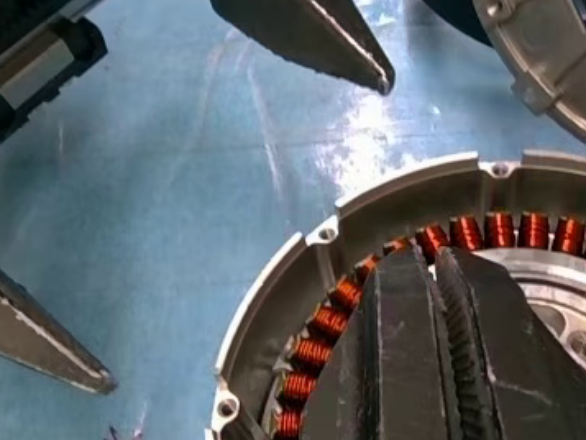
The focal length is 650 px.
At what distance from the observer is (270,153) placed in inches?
7.04

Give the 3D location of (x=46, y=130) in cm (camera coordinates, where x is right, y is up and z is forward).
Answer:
(-7.2, 2.6, 19.8)

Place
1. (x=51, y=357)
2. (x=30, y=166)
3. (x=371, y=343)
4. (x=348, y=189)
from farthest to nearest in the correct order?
(x=30, y=166) → (x=348, y=189) → (x=51, y=357) → (x=371, y=343)

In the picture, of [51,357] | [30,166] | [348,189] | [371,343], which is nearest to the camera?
[371,343]

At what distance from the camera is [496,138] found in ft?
0.555

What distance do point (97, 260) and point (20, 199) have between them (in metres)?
0.034

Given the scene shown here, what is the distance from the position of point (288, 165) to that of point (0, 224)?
3.07 inches

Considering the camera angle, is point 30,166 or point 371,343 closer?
point 371,343

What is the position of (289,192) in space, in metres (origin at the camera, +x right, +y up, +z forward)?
(-0.001, 0.007, 0.170)

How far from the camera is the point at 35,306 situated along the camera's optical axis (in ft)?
0.374

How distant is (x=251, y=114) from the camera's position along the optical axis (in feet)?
0.618

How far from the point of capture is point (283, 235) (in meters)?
0.162

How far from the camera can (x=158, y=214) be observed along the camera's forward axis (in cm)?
17.2

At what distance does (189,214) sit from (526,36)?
0.309 feet

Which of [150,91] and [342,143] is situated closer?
[342,143]

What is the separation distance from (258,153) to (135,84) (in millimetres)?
52

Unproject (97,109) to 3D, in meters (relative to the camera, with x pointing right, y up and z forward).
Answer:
(-0.058, 0.033, 0.200)

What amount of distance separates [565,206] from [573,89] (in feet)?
0.076

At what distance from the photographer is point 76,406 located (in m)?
0.145

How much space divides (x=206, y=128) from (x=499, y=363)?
136 mm

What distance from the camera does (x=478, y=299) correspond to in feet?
0.256

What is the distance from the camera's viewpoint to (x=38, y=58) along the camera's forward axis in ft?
0.486

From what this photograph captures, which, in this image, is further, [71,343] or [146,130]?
[146,130]
